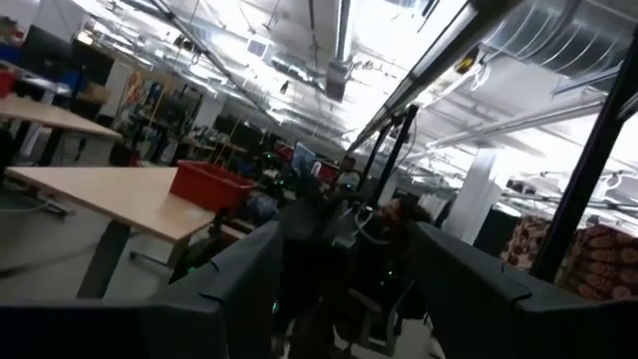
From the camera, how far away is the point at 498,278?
6.7cm

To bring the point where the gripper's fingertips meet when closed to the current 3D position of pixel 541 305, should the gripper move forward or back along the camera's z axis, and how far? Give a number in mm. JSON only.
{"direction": "back", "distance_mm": 53}

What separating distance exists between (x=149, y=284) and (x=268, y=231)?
2.83 meters

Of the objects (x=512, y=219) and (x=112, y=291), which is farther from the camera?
(x=512, y=219)

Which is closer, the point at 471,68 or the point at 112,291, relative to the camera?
the point at 112,291

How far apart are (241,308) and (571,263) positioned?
120.15 inches

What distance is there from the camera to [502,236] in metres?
3.39

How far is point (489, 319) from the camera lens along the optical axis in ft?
0.21

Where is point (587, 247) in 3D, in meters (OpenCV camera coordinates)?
(1.943, 0.478, 2.328)

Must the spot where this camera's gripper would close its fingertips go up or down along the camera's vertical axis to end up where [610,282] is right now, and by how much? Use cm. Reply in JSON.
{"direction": "down", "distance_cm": 64.5}

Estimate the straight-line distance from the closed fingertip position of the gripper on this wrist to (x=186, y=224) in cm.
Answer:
158.4

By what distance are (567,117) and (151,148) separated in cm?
544.8

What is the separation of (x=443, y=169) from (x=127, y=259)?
4.63 metres

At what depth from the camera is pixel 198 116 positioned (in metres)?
5.26

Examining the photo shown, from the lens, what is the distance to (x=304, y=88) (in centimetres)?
539.4

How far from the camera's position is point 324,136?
5454 mm

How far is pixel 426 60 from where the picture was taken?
237.5 centimetres

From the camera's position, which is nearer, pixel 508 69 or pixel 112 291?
pixel 112 291

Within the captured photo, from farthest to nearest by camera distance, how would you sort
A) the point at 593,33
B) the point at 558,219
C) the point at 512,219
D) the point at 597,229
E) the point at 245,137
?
1. the point at 245,137
2. the point at 512,219
3. the point at 597,229
4. the point at 593,33
5. the point at 558,219

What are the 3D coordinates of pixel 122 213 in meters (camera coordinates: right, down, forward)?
(-0.826, 0.131, 1.330)

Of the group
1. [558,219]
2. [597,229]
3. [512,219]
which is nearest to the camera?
[558,219]

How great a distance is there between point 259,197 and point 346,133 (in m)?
3.38

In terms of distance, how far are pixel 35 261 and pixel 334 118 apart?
422.2cm

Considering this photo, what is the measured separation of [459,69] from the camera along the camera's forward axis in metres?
3.37

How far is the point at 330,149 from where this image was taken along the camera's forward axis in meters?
5.45

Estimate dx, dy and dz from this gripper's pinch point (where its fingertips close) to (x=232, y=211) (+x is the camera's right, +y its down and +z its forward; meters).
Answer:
(-0.557, 0.164, 1.890)

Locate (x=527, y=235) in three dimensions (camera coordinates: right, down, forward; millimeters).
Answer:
(1994, 517, 3088)
